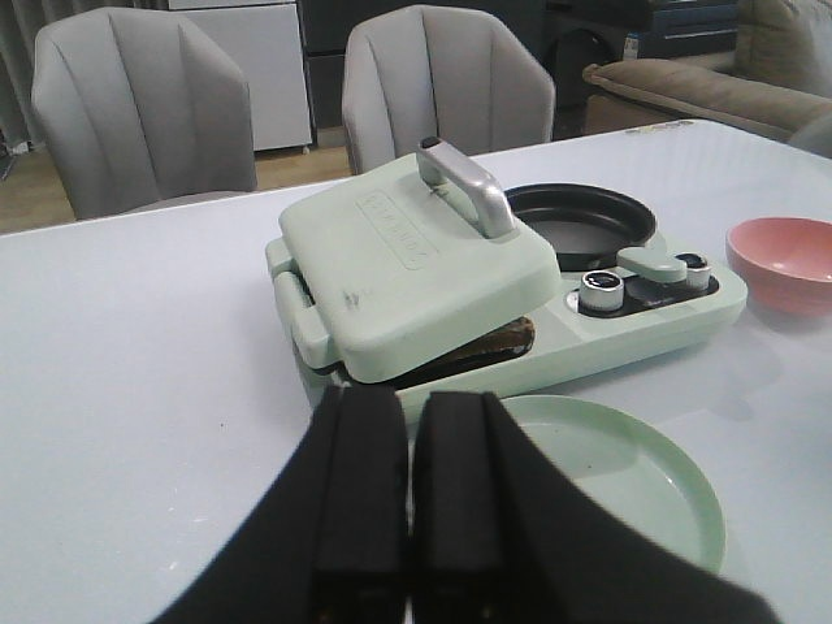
1. Distance of the small black pan at [588, 221] from the lens? Measure in cm.
It's 65.3 centimetres away.
2. Distance of the sandwich maker at [420, 280] from the lens? Measure in cm.
It's 44.1 centimetres away.
3. The sandwich maker at [420, 280]: how wide? Measure in cm.
Just about 17.5 centimetres.
4. what's the real distance the small black pan at [588, 221] to the sandwich maker at [420, 280]
Measure in cm.
Roughly 28.0 centimetres.
